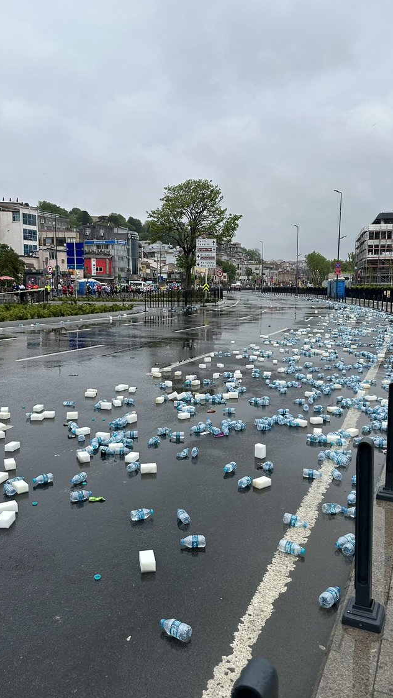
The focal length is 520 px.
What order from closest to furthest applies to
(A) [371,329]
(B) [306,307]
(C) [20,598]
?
1. (C) [20,598]
2. (A) [371,329]
3. (B) [306,307]

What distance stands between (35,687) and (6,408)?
533cm

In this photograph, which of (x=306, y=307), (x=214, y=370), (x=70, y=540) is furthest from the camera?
(x=306, y=307)

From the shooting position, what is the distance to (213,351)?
1404cm

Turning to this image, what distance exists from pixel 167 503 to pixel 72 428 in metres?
2.34

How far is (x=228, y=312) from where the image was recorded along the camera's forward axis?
34.3 m

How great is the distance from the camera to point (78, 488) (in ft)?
15.5

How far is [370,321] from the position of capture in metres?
26.1

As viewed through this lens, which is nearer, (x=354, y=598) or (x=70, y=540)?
(x=354, y=598)

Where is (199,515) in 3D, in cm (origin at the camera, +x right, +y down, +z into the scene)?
(2, 135, 418)

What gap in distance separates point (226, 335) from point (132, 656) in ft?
52.9

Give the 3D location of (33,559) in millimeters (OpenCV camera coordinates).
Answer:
(-1120, 1445, 3515)

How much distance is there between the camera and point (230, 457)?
5.61 m

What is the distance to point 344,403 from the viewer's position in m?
8.01

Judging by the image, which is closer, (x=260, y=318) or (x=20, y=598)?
(x=20, y=598)

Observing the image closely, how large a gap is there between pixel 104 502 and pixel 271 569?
1.63 metres

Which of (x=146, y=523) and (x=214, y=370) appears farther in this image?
(x=214, y=370)

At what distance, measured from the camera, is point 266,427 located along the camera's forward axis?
668 cm

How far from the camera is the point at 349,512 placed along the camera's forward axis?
14.0 feet

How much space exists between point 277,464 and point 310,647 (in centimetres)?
272

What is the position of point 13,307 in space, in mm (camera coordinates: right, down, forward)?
(-9676, -2214, 27147)

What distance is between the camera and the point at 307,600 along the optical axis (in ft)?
10.2

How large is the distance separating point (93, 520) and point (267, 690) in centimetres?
302
